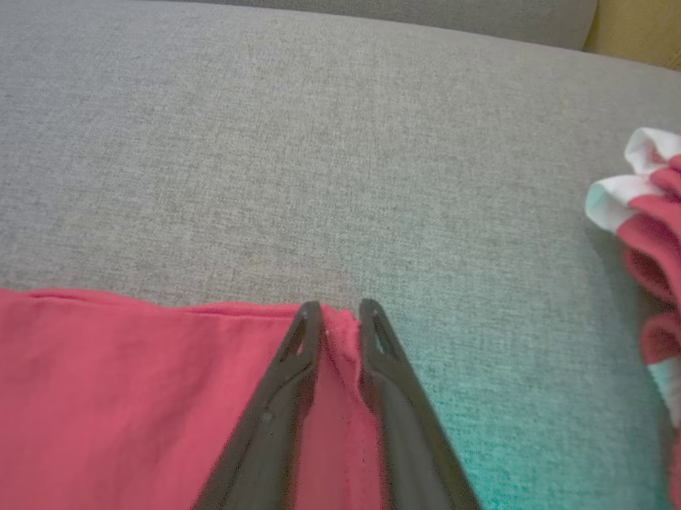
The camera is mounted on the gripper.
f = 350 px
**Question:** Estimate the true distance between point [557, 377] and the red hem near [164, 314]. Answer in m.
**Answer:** 0.118

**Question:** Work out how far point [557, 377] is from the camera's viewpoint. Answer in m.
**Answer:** 0.102

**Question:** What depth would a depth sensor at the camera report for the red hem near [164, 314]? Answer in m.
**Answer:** 0.098

